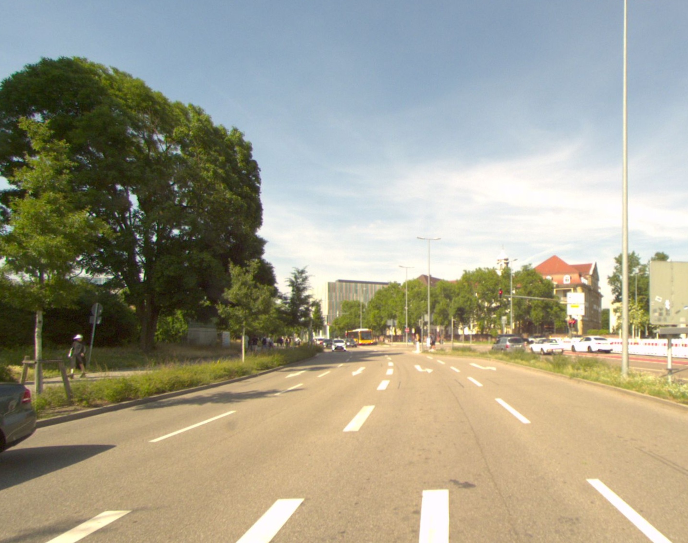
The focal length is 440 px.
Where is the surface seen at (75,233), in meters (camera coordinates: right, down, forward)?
(-5.36, -0.66, 10.84)

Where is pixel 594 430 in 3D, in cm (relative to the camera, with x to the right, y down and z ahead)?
(418, 262, 637)

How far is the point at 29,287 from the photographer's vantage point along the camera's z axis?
11376 mm

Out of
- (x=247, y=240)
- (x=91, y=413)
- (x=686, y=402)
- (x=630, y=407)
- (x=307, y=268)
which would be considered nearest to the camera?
(x=686, y=402)

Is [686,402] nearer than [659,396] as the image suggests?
Yes

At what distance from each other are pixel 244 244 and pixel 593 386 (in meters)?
26.1

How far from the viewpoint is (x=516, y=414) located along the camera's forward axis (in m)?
8.17

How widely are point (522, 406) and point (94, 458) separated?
313 inches

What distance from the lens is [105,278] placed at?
116ft

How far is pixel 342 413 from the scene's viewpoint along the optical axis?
9771 mm

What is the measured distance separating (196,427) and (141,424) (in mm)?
1477

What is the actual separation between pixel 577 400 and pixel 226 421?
799cm

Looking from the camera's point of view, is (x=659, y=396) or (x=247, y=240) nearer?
(x=659, y=396)

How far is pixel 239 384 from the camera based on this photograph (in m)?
18.0

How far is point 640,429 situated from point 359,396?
7698 mm

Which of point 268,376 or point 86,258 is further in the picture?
point 268,376

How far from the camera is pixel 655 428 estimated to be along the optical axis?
614 centimetres

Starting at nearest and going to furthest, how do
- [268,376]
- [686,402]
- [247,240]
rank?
[686,402] → [268,376] → [247,240]

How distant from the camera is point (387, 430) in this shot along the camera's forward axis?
762cm

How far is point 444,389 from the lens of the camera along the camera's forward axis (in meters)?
12.8

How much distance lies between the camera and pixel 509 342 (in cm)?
3154

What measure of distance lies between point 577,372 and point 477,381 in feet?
11.3

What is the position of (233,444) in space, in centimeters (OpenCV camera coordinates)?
(-177, 288, 748)
